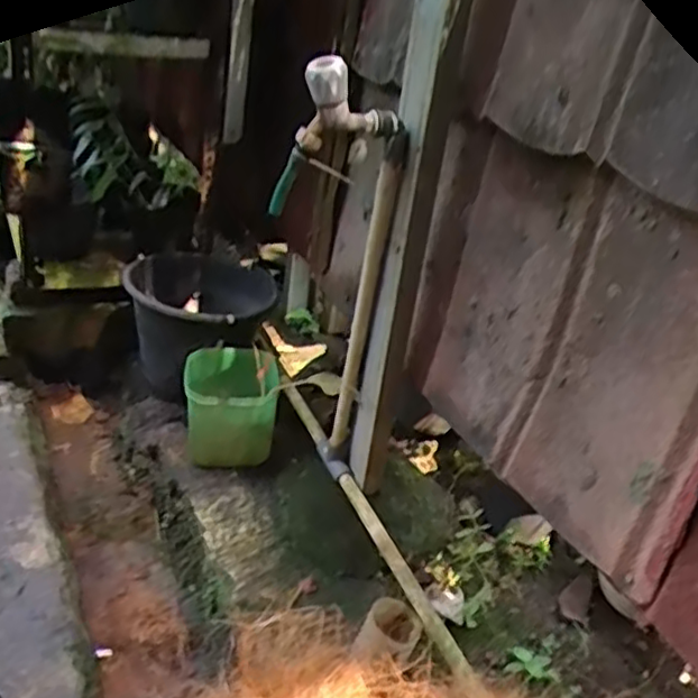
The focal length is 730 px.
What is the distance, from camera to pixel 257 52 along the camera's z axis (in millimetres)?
1156

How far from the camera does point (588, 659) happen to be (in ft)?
3.093

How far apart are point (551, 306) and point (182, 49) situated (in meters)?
0.768

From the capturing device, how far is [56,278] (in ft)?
4.494

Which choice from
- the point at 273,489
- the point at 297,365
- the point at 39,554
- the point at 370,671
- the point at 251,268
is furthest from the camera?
the point at 251,268

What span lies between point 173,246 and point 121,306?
185 mm

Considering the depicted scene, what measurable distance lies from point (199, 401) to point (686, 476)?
724 millimetres

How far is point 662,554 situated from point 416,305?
0.416 meters

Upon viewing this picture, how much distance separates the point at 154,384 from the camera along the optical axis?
125.3 cm

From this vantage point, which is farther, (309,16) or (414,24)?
(309,16)

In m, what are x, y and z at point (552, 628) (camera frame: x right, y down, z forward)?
(0.270, 0.371, 0.972)

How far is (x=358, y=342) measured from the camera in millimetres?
999

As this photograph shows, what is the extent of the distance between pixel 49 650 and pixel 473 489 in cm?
66.4

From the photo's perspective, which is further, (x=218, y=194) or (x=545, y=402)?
(x=218, y=194)

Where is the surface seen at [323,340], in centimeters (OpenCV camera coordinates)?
(-5.1, -1.7, 146.7)

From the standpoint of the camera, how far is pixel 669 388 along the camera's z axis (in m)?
0.671

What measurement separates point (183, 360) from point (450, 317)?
1.471 ft

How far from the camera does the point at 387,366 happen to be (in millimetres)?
994

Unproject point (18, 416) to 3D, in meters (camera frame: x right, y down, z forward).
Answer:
(-0.547, 0.112, 1.214)

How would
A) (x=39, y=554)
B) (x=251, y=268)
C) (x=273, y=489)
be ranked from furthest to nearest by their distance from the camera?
1. (x=251, y=268)
2. (x=273, y=489)
3. (x=39, y=554)

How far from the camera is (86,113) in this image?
1.285 metres

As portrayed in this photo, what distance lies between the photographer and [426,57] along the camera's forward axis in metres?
0.825

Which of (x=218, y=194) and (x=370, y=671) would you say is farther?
(x=218, y=194)
